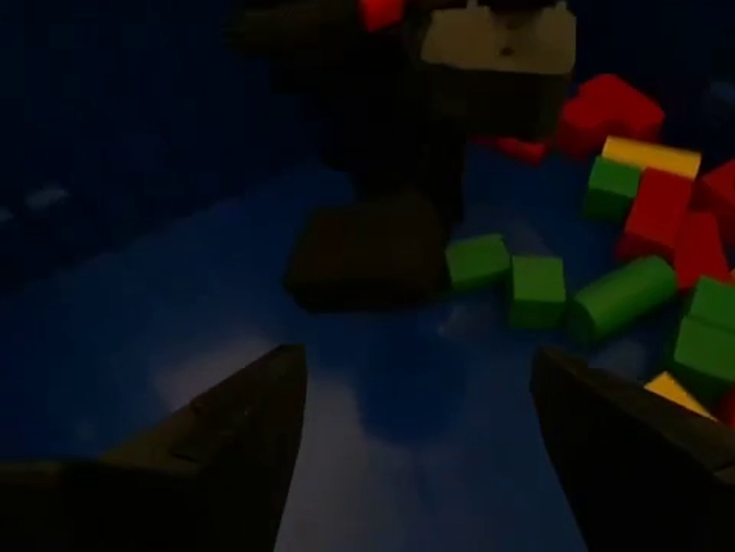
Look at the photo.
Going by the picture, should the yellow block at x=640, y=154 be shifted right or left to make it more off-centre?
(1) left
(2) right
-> 2
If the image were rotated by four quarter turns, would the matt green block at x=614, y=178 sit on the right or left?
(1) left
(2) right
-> 2
